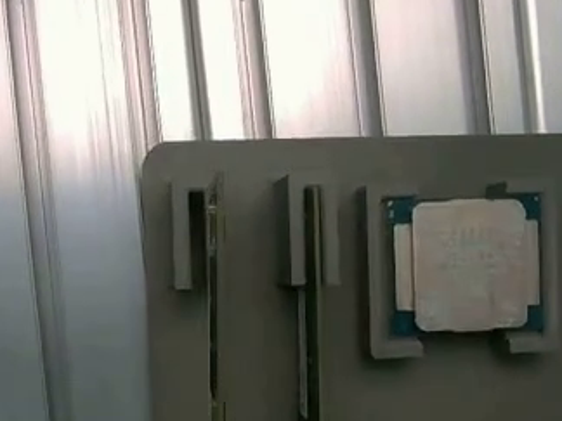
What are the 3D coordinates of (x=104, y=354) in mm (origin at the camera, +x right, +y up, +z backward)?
(-60, -50, -227)

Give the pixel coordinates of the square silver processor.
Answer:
[470,264]

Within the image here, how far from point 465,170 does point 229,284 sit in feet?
0.301

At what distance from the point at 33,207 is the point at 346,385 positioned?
0.125 m

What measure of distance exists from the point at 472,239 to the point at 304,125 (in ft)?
0.225

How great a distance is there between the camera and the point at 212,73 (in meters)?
0.244

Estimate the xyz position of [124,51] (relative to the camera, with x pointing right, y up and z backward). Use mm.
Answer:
(-55, 56, -240)

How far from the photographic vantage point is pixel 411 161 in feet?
0.816

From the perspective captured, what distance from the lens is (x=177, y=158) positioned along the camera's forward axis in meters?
0.235

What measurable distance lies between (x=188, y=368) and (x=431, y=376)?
8.4 centimetres

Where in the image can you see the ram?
[217, 331]

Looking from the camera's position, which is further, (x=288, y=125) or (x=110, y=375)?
(x=288, y=125)

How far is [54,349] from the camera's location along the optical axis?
22.5 centimetres

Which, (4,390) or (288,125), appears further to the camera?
(288,125)

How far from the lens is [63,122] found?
233 mm

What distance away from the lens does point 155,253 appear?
23.0 centimetres

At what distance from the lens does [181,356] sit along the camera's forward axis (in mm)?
228

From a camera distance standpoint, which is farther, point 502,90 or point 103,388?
point 502,90

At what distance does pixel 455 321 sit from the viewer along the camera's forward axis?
0.763 feet
